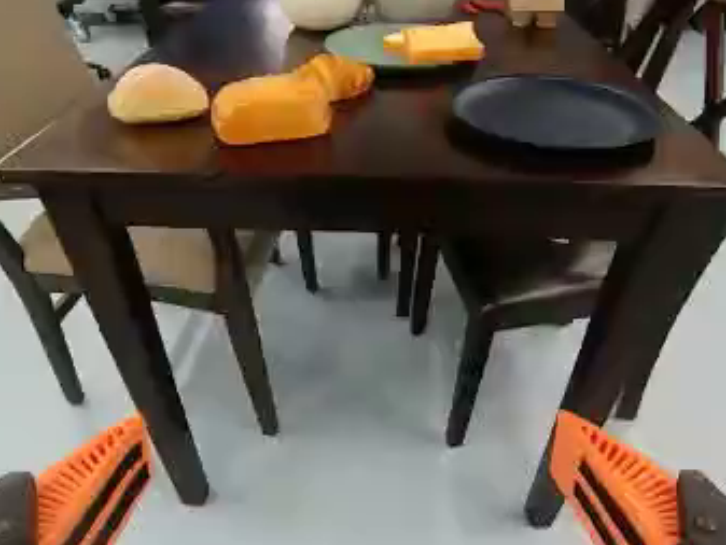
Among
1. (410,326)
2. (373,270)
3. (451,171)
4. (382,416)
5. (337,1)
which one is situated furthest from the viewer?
(373,270)

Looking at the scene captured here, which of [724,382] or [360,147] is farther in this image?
[724,382]

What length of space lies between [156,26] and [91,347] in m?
2.054

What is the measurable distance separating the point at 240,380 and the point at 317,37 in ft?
2.440

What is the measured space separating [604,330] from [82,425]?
103.5cm

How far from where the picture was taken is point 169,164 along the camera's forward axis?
0.539m

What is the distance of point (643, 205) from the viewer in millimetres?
554

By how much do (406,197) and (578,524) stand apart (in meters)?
0.772

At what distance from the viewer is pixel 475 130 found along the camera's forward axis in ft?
2.032

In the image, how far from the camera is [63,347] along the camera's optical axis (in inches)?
41.14

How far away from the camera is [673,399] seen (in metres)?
1.194

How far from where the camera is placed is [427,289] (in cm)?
129.3

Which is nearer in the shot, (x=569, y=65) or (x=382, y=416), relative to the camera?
(x=569, y=65)

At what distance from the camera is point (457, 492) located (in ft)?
3.221

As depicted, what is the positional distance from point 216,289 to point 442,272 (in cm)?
84.5

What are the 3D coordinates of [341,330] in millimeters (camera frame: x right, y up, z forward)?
(-55, -154, 1350)

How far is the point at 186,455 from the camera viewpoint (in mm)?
866

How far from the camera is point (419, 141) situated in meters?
0.602

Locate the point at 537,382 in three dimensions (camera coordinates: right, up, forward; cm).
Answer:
(41.6, -26.2, 121.4)

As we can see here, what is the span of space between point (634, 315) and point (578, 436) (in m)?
0.572

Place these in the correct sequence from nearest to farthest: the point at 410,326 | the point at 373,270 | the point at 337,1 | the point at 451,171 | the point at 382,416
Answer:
the point at 451,171
the point at 337,1
the point at 382,416
the point at 410,326
the point at 373,270

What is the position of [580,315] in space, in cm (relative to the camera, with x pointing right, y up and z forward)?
(39.6, -7.9, 94.1)

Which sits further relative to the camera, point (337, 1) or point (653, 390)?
point (653, 390)
